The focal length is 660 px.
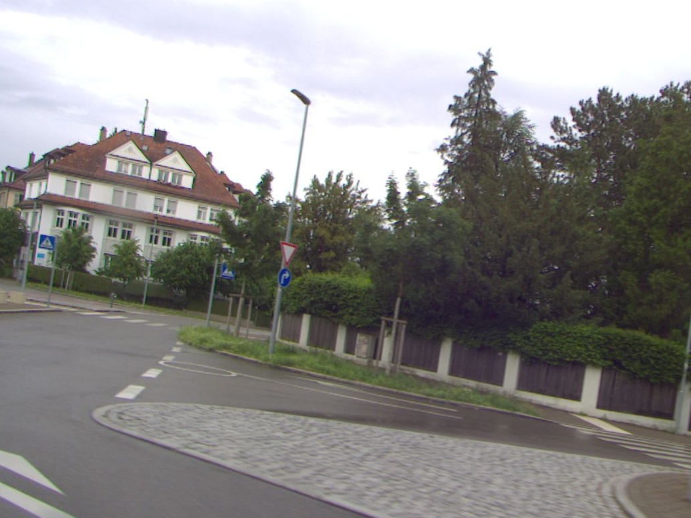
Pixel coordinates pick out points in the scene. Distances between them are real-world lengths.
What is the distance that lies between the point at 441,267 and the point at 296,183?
5.38 metres

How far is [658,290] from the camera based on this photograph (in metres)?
20.9

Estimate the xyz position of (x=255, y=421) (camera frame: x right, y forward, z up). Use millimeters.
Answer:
(-1358, 10168, -2386)

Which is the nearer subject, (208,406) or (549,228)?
(208,406)

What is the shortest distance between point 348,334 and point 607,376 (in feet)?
38.5

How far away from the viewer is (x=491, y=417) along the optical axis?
16265 mm

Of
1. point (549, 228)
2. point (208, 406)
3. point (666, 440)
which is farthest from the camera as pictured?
point (549, 228)

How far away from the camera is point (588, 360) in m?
20.4

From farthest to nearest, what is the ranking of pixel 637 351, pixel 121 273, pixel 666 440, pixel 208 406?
pixel 121 273 > pixel 637 351 > pixel 666 440 > pixel 208 406

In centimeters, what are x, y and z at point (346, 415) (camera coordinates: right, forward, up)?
(3, 1263, -288)

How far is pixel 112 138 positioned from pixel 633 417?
6893 cm

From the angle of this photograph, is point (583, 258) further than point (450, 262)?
Yes

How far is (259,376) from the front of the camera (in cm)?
1743

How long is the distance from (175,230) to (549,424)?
2389 inches

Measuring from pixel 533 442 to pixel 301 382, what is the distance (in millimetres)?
6789

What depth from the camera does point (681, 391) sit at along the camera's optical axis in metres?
20.1

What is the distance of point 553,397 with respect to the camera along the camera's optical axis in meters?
21.1

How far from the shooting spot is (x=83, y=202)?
7107 centimetres

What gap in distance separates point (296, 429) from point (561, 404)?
13.6 m

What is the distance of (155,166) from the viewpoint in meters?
73.5

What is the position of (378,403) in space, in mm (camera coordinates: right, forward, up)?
(777, 15433, -3276)

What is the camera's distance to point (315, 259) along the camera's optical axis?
3565 cm

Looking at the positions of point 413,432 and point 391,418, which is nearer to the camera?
point 413,432
